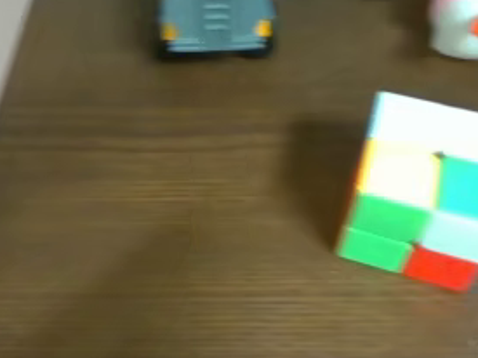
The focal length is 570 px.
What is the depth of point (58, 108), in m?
0.292
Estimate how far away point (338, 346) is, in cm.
20.8
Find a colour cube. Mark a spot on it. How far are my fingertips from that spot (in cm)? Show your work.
Where the fingertips would meet: at (183, 325), depth ≈ 9.5 cm
Colour cube: at (426, 230), depth ≈ 19.6 cm
Forward = object depth - fingertip depth = 19.6 - 9.5 = 10.1 cm
Right of the fingertips ≈ 8.5 cm
Down from the fingertips ≈ 0.4 cm
Total distance = √(forward² + right² + down²) = √(10.1² + 8.5² + 0.4²) = 13.2 cm
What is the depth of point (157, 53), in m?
0.317
